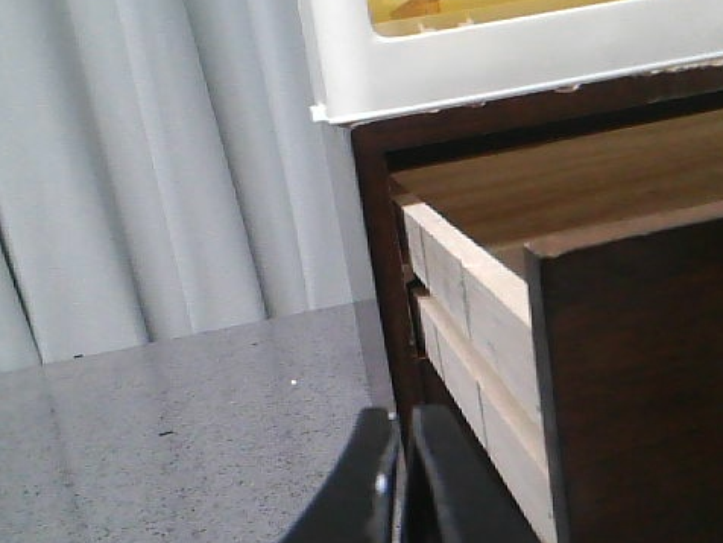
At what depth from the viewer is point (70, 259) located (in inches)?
32.02

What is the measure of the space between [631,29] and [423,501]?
247 mm

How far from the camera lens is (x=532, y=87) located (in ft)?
0.936

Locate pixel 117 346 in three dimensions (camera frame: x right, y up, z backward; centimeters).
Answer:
(-26.6, -8.1, -84.2)

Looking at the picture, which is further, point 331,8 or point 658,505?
point 331,8

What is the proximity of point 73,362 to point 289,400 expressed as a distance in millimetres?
327

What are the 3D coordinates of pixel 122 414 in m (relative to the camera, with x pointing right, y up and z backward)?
(-0.201, -0.120, -0.651)

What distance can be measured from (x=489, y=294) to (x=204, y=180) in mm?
662

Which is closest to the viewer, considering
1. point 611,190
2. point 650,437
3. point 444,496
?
point 444,496

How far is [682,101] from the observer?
0.292 metres

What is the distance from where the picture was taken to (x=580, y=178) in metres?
0.365

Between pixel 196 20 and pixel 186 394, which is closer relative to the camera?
pixel 186 394

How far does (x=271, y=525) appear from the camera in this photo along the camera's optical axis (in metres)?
0.433

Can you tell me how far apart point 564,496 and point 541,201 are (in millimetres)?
230

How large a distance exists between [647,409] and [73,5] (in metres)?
0.774

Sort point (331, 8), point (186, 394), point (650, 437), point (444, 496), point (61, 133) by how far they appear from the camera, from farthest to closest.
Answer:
point (61, 133)
point (186, 394)
point (331, 8)
point (650, 437)
point (444, 496)

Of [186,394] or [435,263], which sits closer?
[435,263]

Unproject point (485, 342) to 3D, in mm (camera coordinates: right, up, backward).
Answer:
(33, -19, -198)

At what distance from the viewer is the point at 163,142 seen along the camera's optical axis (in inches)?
30.87

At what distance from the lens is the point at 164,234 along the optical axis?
828 mm

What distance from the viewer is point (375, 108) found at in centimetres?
28.5

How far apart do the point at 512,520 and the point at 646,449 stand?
86 mm

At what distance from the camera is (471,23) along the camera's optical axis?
11.34 inches
